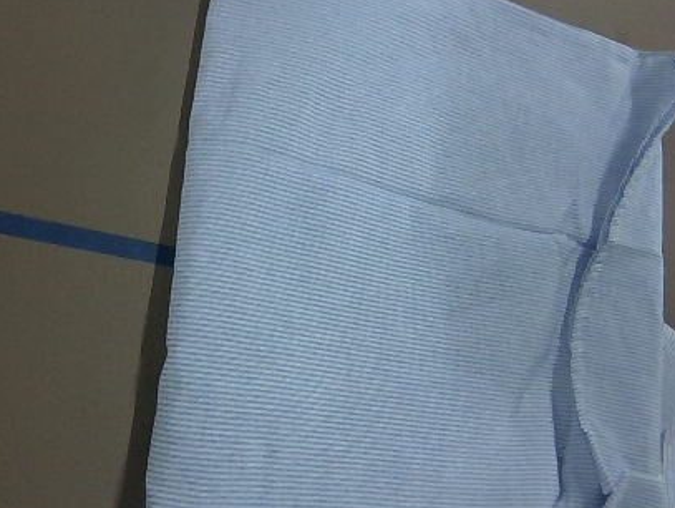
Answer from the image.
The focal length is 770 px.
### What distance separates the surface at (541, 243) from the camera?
~465 mm

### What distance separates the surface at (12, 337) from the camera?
~322 mm

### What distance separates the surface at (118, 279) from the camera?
~347 mm

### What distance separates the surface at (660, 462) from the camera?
~468 mm

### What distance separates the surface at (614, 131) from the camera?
~502 mm

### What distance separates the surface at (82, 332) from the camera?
~336 mm

